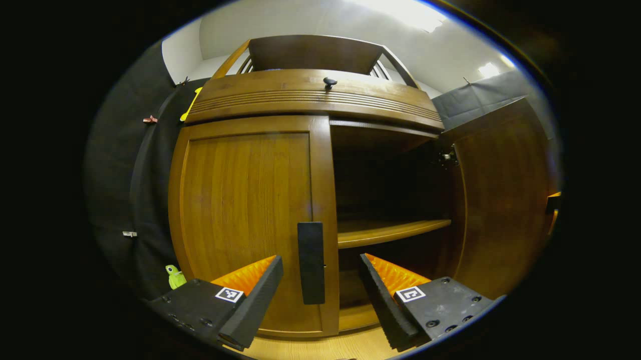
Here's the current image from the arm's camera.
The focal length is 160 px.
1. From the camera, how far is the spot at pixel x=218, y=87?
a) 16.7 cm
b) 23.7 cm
b
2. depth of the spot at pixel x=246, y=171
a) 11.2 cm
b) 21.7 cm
b
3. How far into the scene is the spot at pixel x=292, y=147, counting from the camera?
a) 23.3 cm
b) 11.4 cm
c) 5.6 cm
a
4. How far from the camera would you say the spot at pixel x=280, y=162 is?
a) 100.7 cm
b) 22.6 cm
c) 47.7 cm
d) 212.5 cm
b
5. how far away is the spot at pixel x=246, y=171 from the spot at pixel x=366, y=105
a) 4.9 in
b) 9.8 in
b
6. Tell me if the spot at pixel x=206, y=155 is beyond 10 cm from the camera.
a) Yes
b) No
a
